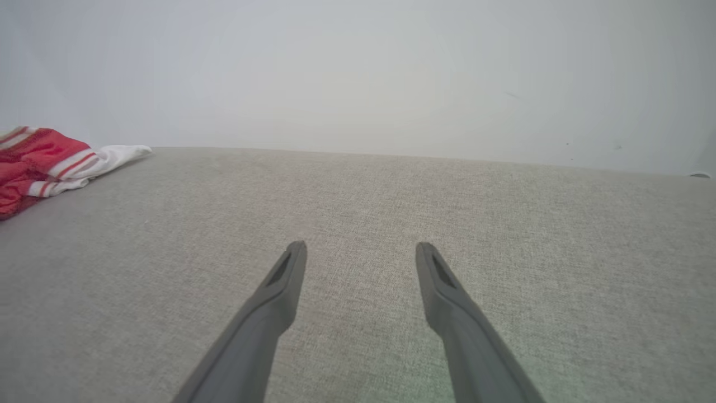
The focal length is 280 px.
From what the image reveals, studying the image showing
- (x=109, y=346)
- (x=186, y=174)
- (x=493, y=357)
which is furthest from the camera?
(x=186, y=174)

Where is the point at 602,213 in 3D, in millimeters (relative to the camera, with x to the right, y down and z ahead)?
(173, 8, 189)

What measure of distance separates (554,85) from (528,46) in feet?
0.20

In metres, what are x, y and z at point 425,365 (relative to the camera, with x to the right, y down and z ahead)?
(0.031, 0.073, 0.122)

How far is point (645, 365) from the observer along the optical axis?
0.11m

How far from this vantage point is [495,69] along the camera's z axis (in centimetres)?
36.1

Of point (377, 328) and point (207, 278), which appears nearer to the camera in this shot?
point (377, 328)

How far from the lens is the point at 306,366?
0.13 meters

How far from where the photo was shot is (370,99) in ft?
1.43

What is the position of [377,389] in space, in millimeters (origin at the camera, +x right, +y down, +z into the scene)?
(9, 80, 117)

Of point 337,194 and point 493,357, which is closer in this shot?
point 493,357

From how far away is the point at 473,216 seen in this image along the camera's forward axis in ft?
0.65

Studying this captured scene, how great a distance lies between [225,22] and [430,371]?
53.4cm

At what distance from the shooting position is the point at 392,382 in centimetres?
11.9

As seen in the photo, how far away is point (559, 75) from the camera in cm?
34.3

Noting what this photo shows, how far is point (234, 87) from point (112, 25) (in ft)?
0.93

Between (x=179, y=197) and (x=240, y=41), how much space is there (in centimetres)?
30.8

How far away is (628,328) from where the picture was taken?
12.3 centimetres

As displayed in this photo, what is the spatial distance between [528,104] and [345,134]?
0.913 feet

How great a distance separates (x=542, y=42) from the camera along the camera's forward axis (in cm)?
33.0

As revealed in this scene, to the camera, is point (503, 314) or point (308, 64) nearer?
point (503, 314)

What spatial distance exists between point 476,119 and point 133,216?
0.43 m

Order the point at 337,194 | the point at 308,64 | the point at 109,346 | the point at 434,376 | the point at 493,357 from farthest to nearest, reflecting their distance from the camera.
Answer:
the point at 308,64 → the point at 337,194 → the point at 109,346 → the point at 434,376 → the point at 493,357
